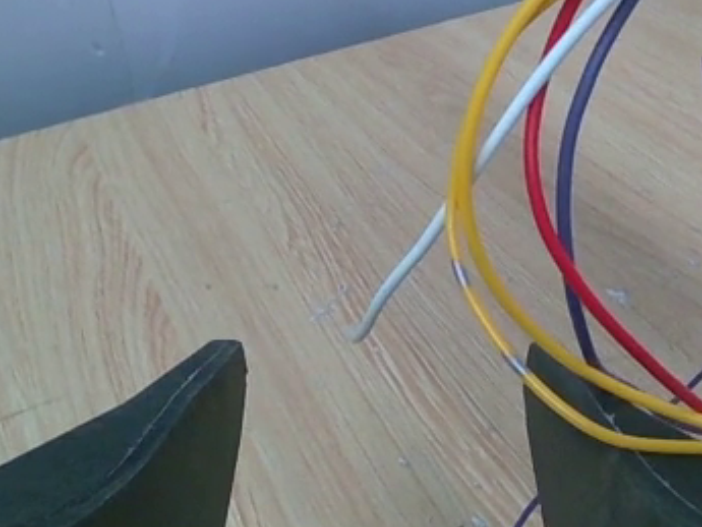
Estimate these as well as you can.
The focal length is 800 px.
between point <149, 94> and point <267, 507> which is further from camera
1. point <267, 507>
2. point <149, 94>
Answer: 2. point <149, 94>
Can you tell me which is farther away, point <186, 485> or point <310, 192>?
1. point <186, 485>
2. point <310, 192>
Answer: 2. point <310, 192>
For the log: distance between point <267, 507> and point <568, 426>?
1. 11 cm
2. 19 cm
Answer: 2. 19 cm
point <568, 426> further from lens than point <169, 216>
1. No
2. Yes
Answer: 1. No
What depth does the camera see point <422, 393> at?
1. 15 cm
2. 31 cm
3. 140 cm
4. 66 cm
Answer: 2. 31 cm
